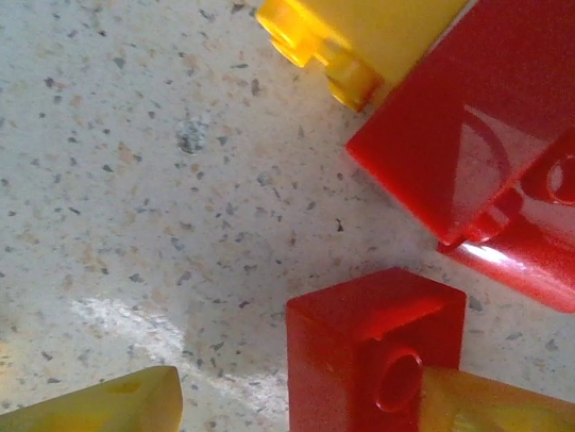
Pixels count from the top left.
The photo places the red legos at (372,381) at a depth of 0.07 m.
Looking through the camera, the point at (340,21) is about 0.07 m away.
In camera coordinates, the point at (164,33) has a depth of 0.10 m.
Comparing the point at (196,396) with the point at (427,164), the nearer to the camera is the point at (427,164).
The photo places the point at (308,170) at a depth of 0.10 m.
